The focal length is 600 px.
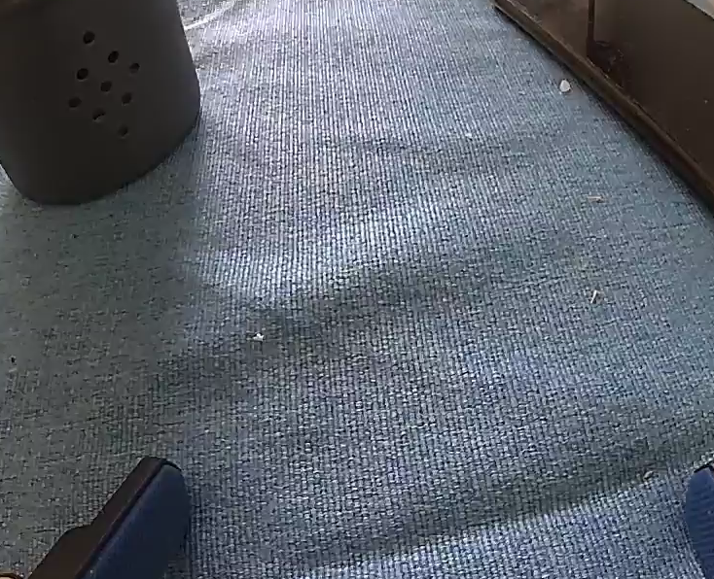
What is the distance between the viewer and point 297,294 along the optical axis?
0.469 ft

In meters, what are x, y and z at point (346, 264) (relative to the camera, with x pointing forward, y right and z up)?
(0.147, -0.003, 0.006)

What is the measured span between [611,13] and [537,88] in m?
0.06

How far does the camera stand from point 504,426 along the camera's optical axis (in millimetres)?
117

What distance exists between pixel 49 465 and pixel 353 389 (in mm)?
74

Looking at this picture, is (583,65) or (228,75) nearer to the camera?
(583,65)

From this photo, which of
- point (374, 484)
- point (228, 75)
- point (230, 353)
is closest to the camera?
point (374, 484)

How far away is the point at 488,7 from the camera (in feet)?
0.72

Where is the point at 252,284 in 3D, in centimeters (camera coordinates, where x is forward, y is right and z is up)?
(14.6, -2.6, 0.1)

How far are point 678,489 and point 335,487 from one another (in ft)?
0.23

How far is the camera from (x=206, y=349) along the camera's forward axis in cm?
13.6

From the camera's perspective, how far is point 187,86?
0.18m

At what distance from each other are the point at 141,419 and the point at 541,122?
14.0 cm

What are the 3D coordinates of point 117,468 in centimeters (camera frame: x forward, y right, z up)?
(12.0, -5.4, -3.9)

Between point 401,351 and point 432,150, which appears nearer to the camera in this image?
point 401,351

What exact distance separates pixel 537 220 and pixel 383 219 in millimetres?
40

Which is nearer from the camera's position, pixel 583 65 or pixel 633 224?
pixel 633 224

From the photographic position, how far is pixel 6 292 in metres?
0.15

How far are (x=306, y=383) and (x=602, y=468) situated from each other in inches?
2.55

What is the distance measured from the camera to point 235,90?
0.20 metres

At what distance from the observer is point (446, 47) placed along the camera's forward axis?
0.662 feet

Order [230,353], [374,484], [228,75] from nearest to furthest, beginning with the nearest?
[374,484], [230,353], [228,75]

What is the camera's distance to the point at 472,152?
0.17 m
